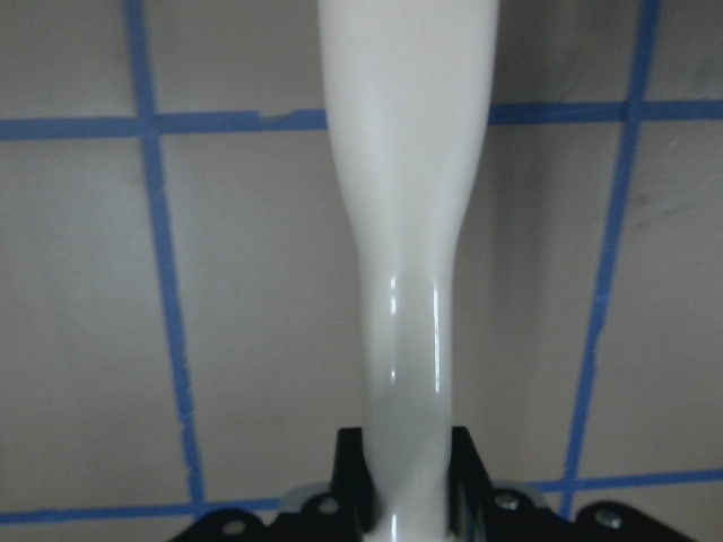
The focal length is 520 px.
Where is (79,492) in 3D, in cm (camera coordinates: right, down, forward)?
(-18.4, 14.3, 33.0)

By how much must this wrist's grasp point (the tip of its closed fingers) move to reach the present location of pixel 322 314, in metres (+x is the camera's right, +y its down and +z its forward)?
(-0.037, -0.033, 0.139)

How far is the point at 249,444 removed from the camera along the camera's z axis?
326mm

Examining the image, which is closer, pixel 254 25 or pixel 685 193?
pixel 254 25

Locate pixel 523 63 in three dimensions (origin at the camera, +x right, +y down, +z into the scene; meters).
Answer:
(0.077, -0.101, 0.258)

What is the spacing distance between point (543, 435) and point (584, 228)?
0.139 meters

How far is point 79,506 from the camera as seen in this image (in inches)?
13.15

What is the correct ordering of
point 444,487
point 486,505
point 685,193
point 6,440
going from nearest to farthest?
point 486,505 → point 444,487 → point 685,193 → point 6,440

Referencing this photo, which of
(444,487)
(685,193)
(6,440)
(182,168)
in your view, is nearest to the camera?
(444,487)

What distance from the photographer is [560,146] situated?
27.3cm

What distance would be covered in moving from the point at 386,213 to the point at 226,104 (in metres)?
0.159

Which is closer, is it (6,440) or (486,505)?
(486,505)

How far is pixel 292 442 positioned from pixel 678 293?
25.1cm

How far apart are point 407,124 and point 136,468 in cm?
30.0

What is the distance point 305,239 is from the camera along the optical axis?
0.282 meters

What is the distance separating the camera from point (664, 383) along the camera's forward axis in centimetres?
33.1

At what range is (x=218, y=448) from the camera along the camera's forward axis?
326mm

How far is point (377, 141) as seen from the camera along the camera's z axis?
126 mm

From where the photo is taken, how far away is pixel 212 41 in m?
0.244

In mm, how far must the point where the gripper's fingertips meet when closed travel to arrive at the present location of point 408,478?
24

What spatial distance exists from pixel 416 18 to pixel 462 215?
0.049 meters

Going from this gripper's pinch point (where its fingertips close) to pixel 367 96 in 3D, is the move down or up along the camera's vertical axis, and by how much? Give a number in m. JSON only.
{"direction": "up", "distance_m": 0.101}

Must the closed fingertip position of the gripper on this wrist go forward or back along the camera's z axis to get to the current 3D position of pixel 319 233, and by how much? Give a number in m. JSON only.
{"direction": "forward", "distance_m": 0.121}

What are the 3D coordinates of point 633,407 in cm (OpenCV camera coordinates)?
(17.0, 9.0, 33.5)

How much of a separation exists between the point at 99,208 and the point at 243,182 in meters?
0.075

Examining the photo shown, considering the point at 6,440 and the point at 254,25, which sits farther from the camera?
the point at 6,440

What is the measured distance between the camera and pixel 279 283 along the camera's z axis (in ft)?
0.951
